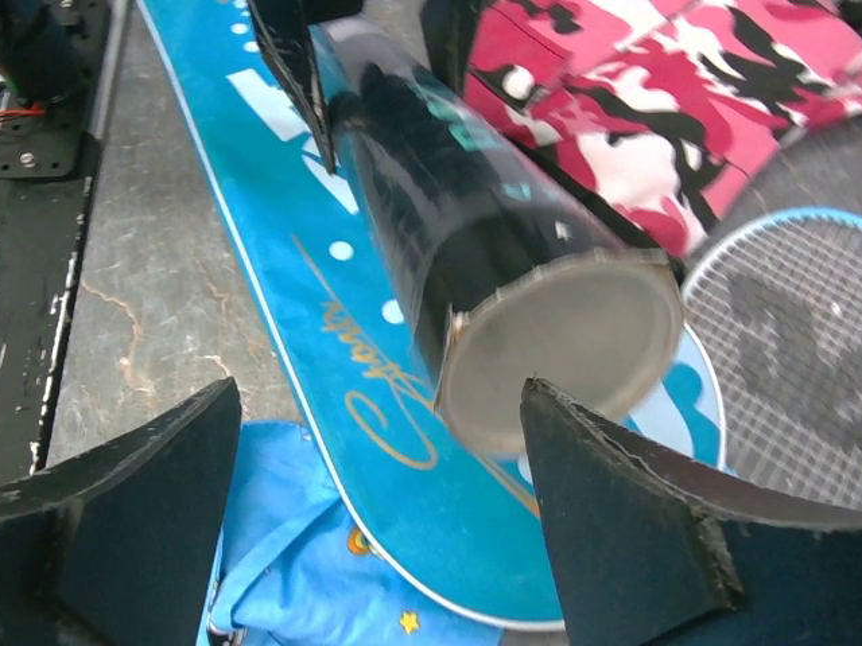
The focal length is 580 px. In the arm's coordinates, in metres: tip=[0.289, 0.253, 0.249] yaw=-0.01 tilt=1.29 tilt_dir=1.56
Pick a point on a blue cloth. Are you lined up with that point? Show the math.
Blue cloth: pixel (307, 591)
Spot straight below the gripper: (380, 493)
Error right in the picture ≈ -0.040 m
Error up in the picture ≈ -0.054 m
Picture right, in the arm's axes = (cos(yaw), sin(yaw)) = (cos(-0.01), sin(-0.01)) = (1.000, -0.010)
Picture up, in the arm's axes = (-sin(yaw), cos(yaw)) = (0.010, 1.000)
Move = error right · picture right + error up · picture up = -0.040 · (1.000, -0.010) + (-0.054) · (0.010, 1.000) = (-0.041, -0.054) m
Target = tip + move = (0.289, 0.253) + (-0.041, -0.054) = (0.248, 0.199) m
Distance to move = √((-0.041)² + (-0.054)²) = 0.068 m
Lined up (within 0.02 m)? 0.068 ≥ 0.02, so no
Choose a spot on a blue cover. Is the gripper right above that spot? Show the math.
Blue cover: pixel (442, 504)
Spot straight below the gripper: (380, 493)
Error right in the picture ≈ 0.037 m
Error up in the picture ≈ -0.007 m
Picture right, in the arm's axes = (cos(yaw), sin(yaw)) = (cos(-0.01), sin(-0.01)) = (1.000, -0.010)
Picture up, in the arm's axes = (-sin(yaw), cos(yaw)) = (0.010, 1.000)
Move = error right · picture right + error up · picture up = 0.037 · (1.000, -0.010) + (-0.007) · (0.010, 1.000) = (0.037, -0.007) m
Target = tip + move = (0.289, 0.253) + (0.037, -0.007) = (0.326, 0.246) m
Distance to move = √(0.037² + (-0.007)²) = 0.038 m
Lined up (within 0.02 m)? 0.038 ≥ 0.02, so no
